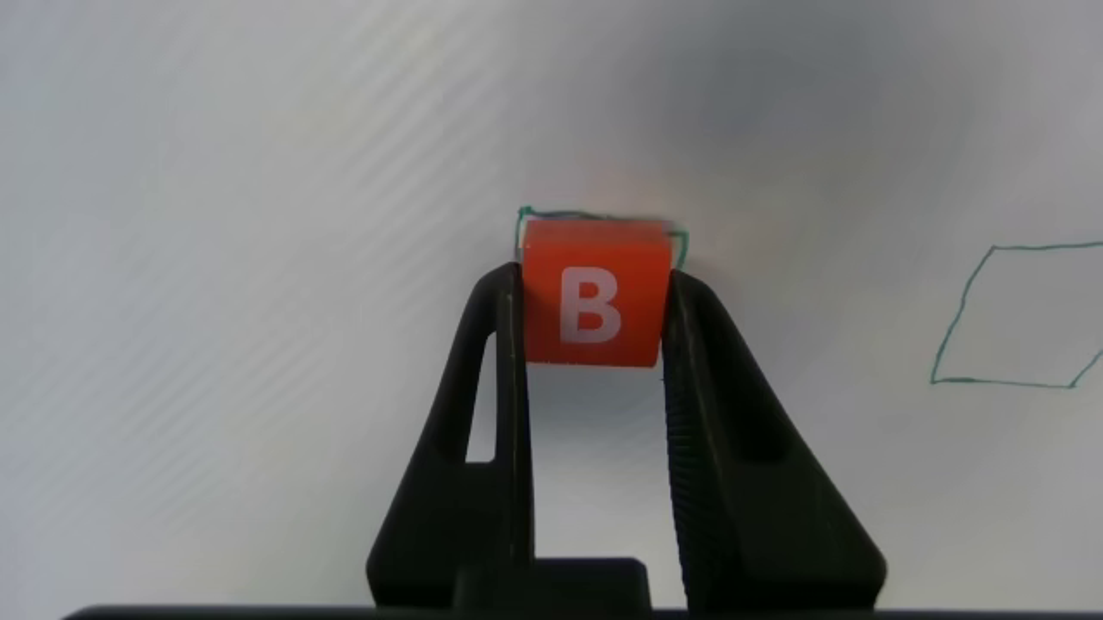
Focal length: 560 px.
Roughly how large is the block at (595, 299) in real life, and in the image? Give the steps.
Physical size ≈ 3.2 cm
Edges: (594, 363), (598, 220)
Size in the image = √((598 − 594)² + (363 − 220)²) = 143 px
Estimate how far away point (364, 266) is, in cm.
13.9
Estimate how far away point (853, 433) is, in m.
0.158
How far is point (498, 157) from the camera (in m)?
0.124
